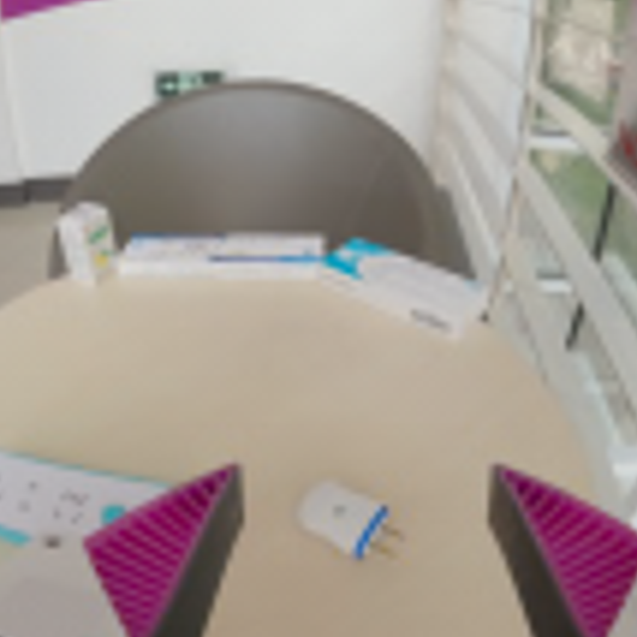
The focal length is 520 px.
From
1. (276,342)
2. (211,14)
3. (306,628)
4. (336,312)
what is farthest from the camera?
(211,14)

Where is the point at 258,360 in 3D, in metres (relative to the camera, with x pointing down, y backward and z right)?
(0.035, -0.434, -0.050)

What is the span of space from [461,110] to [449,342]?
1.908 meters

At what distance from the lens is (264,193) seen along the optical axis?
43.81 inches

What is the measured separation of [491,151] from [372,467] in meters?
2.064

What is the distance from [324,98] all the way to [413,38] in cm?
117.0

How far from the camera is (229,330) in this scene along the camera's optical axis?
465 millimetres

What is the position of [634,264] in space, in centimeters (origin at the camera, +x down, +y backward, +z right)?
(-27.1, -247.9, 172.3)

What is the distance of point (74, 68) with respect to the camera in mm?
2135

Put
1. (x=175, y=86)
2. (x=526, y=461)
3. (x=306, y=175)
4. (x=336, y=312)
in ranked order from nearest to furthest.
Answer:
(x=526, y=461) → (x=336, y=312) → (x=306, y=175) → (x=175, y=86)

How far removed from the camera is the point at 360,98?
2129 mm

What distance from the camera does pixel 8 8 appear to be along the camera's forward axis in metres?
1.915

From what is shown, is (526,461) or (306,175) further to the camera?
(306,175)

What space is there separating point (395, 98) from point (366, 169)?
1244 millimetres

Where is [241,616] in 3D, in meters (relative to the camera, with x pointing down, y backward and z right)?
(0.169, -0.258, -0.047)

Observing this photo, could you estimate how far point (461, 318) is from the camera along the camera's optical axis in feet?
1.448

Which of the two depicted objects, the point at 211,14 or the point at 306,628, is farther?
the point at 211,14

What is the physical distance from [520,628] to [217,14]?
2.336 m

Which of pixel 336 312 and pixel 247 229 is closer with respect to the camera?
pixel 336 312

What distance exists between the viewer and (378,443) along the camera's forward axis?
359mm

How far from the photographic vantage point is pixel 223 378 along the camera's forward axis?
418 mm

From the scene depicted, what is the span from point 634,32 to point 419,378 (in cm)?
45.6

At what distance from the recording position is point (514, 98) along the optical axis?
2.013 metres
